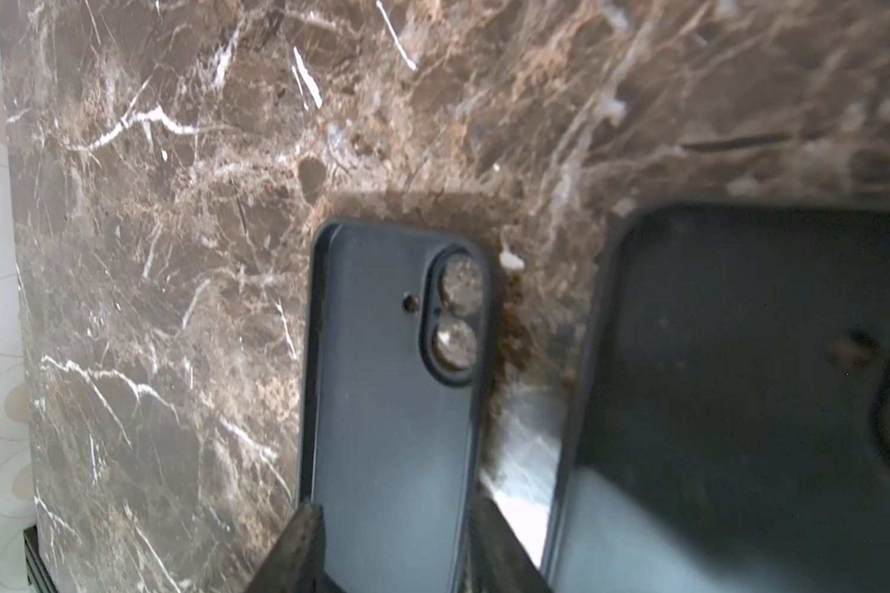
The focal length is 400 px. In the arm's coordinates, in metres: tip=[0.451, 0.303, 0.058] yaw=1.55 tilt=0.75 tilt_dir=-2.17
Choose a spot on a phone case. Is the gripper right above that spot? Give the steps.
Phone case: pixel (391, 410)
Where the gripper would land: (468, 458)
Offset right in the image ≈ -0.031 m
Offset up in the image ≈ 0.008 m
Image right, in the arm's axes = (cos(yaw), sin(yaw)) = (cos(1.55), sin(1.55)) = (0.021, 1.000)
Image up, in the arm's axes = (-sin(yaw), cos(yaw)) = (-1.000, 0.021)
Move = offset right × image right + offset up × image up = -0.031 × (0.021, 1.000) + 0.008 × (-1.000, 0.021) = (-0.009, -0.031) m
Target = tip + move = (0.451, 0.303) + (-0.009, -0.031) = (0.442, 0.272) m
Distance to move = √((-0.009)² + (-0.031)²) = 0.032 m
Lined up (within 0.02 m)? 0.032 ≥ 0.02, so no
